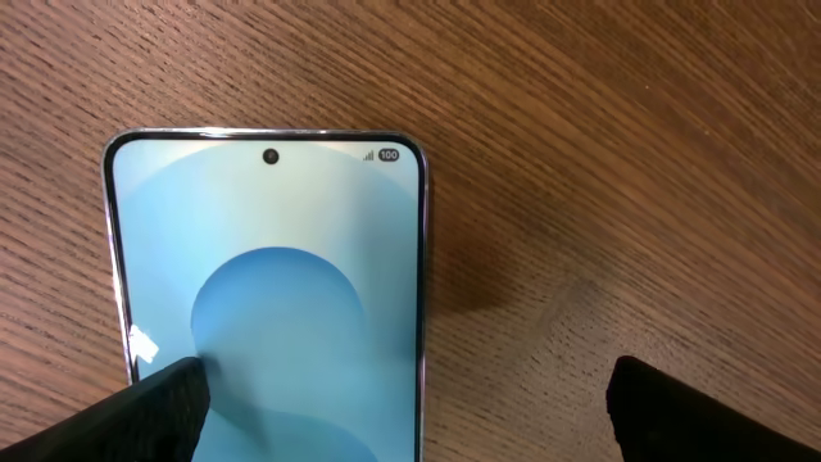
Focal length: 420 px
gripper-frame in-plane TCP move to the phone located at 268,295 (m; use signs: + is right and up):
[-0.032, 0.016]
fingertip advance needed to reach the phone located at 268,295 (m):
0.010
